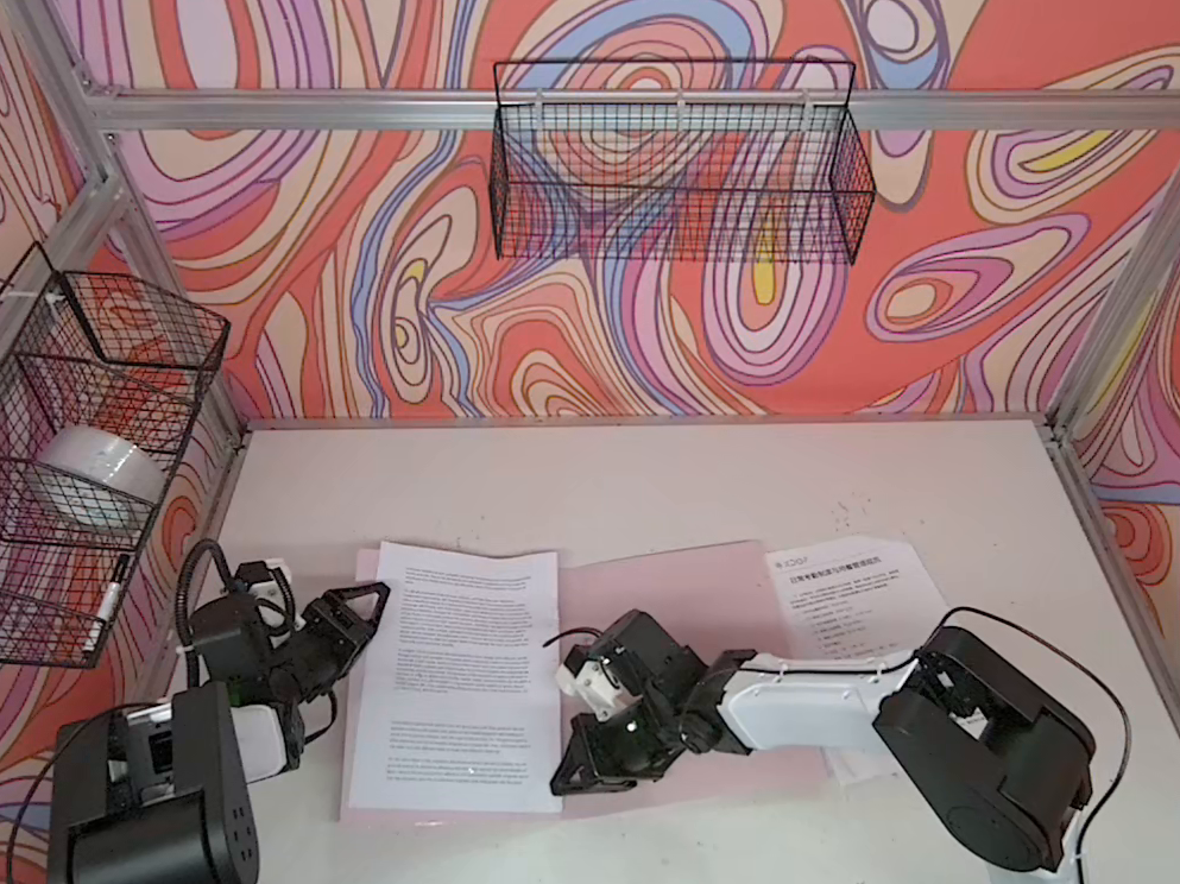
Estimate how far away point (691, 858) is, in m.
0.86
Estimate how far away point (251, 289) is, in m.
1.10
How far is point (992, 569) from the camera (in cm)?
108.4
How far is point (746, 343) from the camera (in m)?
1.20
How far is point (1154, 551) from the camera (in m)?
1.09
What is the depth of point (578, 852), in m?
0.86
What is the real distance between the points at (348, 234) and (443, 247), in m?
0.11
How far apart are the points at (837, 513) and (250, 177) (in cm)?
81.8
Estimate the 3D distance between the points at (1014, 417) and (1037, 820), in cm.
90.9
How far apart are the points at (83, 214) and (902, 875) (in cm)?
106.6
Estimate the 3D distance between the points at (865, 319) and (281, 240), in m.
0.75
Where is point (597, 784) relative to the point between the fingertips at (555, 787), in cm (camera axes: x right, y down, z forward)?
4.4, -3.0, -8.8
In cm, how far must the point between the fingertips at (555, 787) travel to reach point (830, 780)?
28.4
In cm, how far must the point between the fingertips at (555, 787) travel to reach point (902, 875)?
35.2
